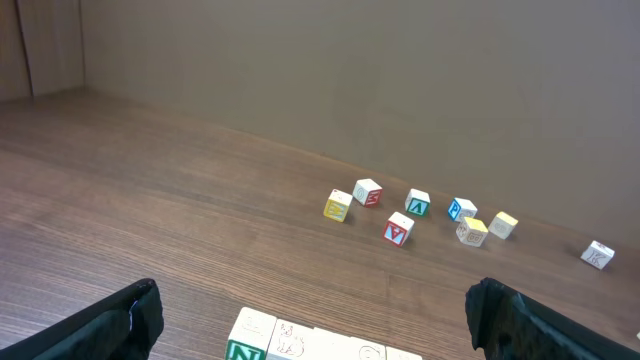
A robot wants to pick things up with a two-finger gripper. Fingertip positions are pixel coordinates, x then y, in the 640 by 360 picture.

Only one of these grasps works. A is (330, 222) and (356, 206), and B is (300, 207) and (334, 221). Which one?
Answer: A

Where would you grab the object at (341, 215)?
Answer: [[320, 203], [353, 216]]

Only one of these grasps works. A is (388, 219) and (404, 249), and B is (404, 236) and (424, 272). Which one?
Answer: A

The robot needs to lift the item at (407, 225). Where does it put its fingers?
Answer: [[379, 224], [413, 242]]

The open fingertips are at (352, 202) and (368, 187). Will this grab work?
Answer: Yes

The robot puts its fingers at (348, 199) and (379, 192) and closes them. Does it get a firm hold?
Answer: Yes

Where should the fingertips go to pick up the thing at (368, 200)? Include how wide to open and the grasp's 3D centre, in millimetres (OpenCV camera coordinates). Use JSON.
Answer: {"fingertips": [[349, 183], [384, 210]], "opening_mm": 79, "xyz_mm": [71, 25, 516]}

